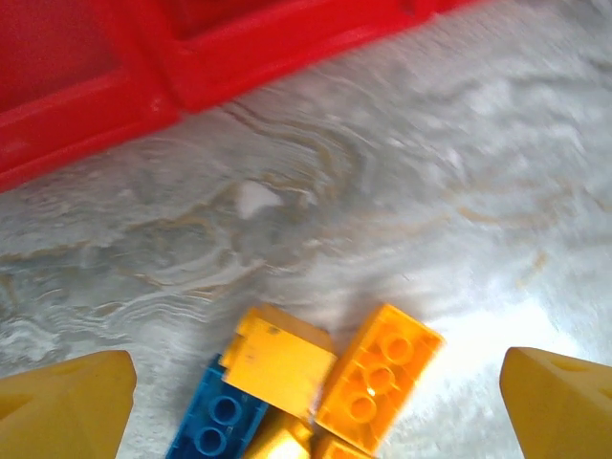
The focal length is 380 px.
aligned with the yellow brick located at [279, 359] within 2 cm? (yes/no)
No.
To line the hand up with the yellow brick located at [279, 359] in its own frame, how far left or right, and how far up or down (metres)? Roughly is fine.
0.02 to the left, then 0.05 down
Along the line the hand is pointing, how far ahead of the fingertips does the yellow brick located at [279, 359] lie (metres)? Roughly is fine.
0.05
